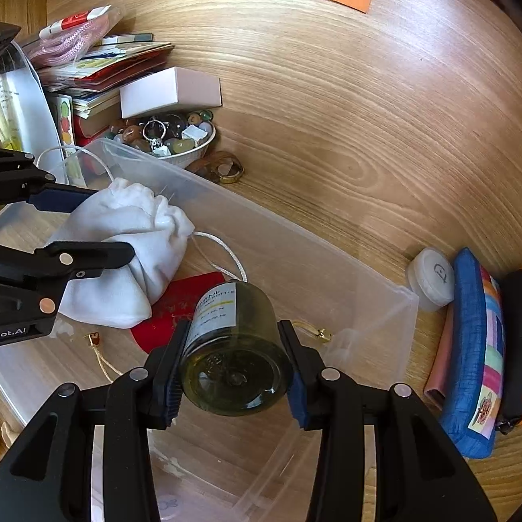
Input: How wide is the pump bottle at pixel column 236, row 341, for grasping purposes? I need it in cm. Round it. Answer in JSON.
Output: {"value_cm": 4}
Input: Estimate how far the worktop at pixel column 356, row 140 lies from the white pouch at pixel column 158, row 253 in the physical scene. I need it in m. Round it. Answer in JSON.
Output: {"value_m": 0.19}
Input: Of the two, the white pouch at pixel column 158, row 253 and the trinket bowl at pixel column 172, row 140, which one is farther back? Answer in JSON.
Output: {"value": "trinket bowl"}
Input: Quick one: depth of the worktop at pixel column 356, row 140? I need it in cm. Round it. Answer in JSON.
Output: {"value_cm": 18}
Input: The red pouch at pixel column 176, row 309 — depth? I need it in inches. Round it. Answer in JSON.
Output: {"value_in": 6}
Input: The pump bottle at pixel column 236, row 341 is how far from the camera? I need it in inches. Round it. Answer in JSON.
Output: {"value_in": 3}
